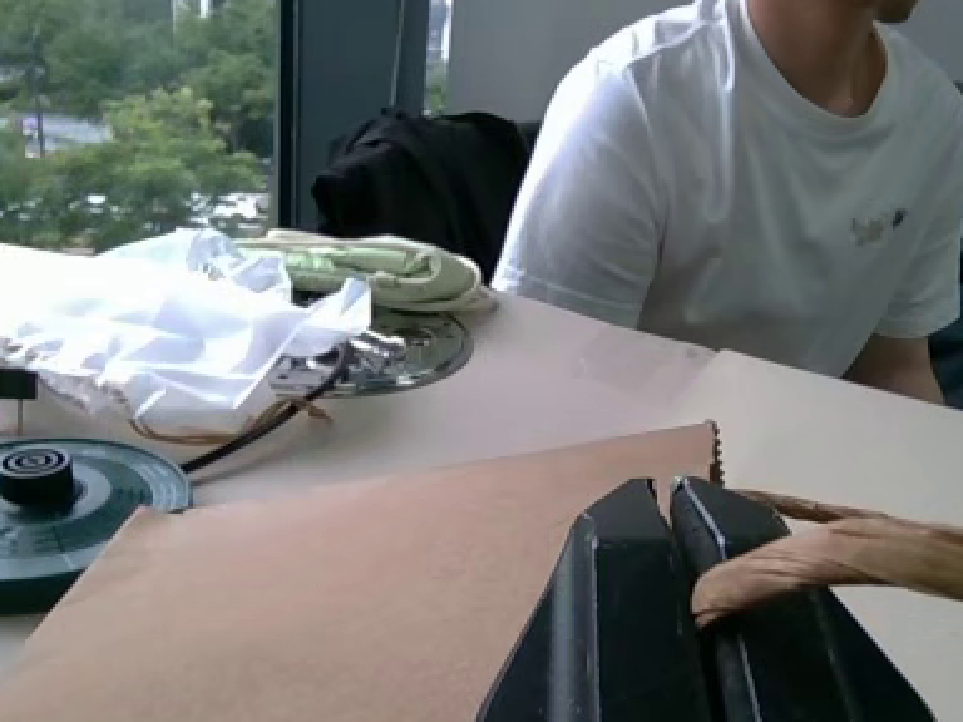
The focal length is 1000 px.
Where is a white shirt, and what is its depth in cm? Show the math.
Pixel: (700, 206)
Endpoints: (548, 114), (962, 237)
Span in the image = √((962 − 548)² + (237 − 114)²) = 432 px
Real span ≈ 39.1 cm
Distance = focal length × real span / span in the image = 1000 × 39.1 / 432 = 90.5 cm
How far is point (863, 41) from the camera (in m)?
0.792
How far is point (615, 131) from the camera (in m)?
0.810
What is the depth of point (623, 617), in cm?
6.6
